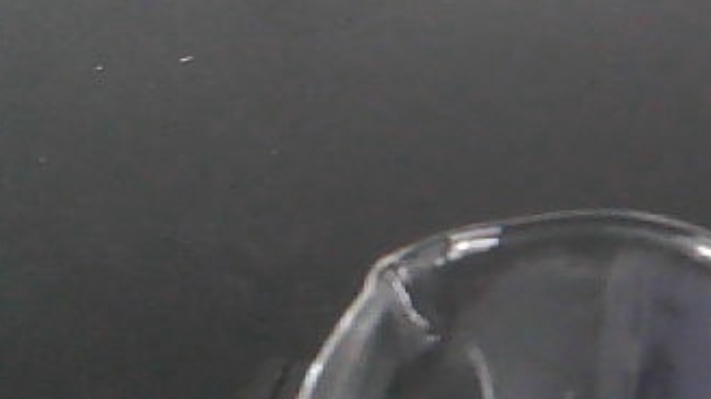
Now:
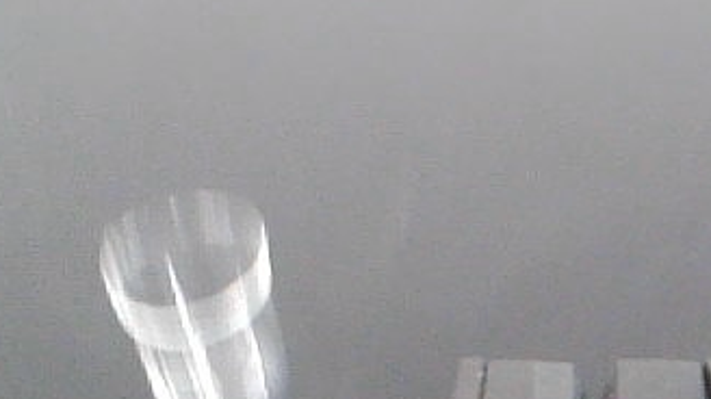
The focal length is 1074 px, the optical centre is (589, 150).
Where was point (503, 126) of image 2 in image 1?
[709, 187]
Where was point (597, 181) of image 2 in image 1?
out of view
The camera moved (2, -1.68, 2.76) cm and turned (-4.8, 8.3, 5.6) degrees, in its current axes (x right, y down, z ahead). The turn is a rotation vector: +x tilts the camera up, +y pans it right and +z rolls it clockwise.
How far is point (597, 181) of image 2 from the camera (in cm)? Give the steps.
Same point in image 1: out of view, so can't triangulate
Depth by eye ~ 45.4 cm
